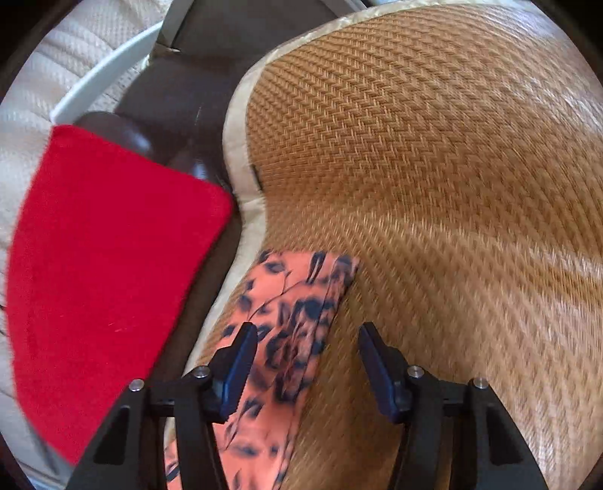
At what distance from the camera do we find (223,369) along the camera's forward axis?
0.077 meters

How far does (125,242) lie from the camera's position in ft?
0.903

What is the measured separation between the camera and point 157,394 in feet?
0.198

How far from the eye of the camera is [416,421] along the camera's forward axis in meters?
0.048

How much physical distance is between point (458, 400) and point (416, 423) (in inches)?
0.89

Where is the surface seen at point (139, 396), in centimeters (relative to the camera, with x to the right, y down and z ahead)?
(-5.6, 4.5, 5.4)

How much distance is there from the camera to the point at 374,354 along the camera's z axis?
9.0cm

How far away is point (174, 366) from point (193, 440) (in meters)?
0.343

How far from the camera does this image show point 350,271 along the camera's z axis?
170 millimetres

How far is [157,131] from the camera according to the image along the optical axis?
1.153 feet

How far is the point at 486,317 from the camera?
101mm

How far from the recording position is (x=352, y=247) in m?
0.186

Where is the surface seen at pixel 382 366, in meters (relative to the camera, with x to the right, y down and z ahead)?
(0.029, 0.039, 0.078)

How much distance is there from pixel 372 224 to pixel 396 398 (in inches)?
5.80

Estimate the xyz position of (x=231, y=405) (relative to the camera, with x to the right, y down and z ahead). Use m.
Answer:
(-0.026, 0.051, 0.069)
